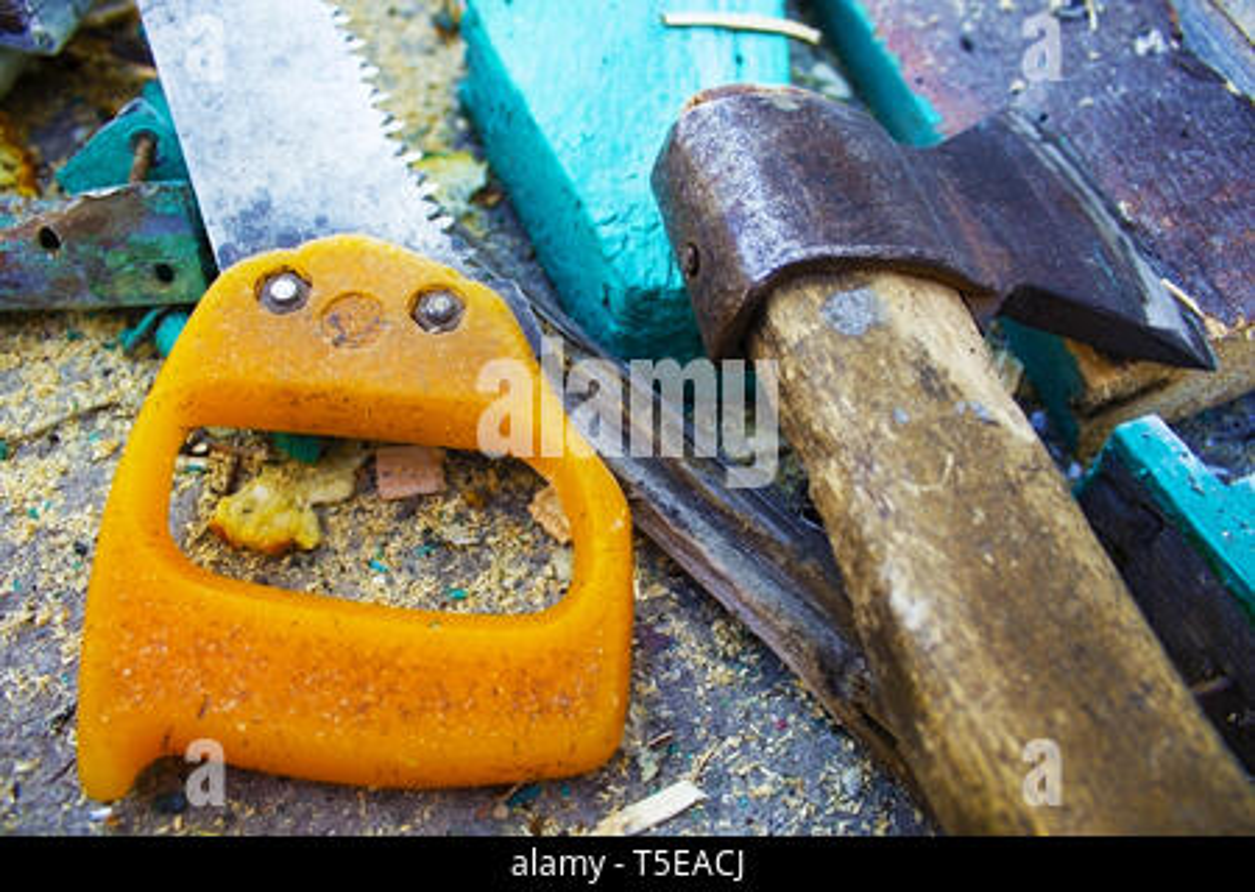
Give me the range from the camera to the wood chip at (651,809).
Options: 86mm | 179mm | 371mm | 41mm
371mm
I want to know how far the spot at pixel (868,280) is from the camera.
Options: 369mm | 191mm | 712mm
369mm
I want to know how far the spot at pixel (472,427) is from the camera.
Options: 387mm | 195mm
387mm
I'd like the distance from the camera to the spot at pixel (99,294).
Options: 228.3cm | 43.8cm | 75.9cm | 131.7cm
43.8cm
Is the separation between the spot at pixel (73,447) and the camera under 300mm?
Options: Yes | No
No
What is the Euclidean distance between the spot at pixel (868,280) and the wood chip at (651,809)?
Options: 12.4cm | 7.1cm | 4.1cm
12.4cm
